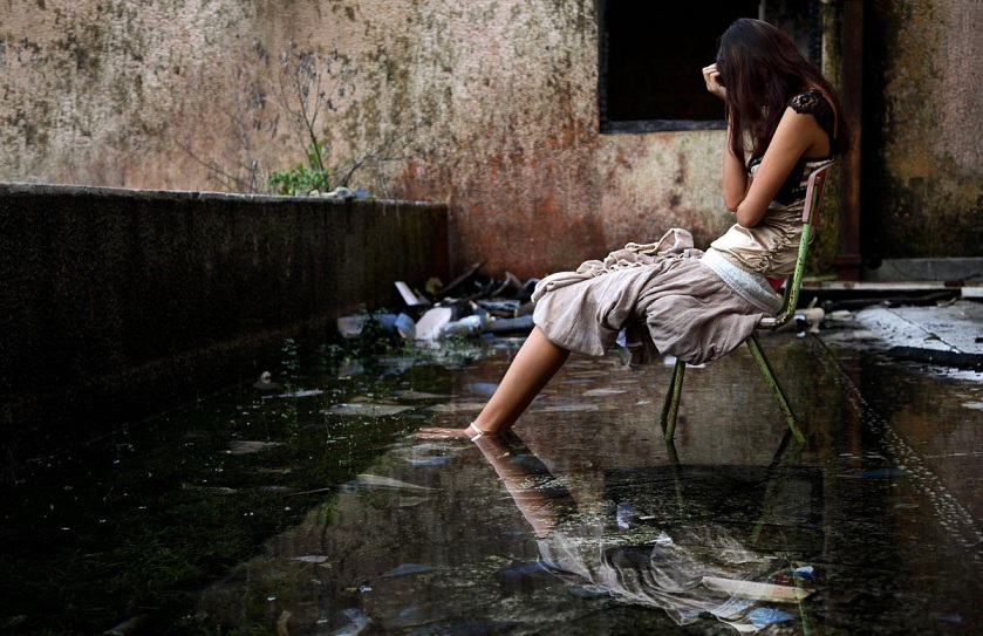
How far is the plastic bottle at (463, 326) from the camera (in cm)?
732.0
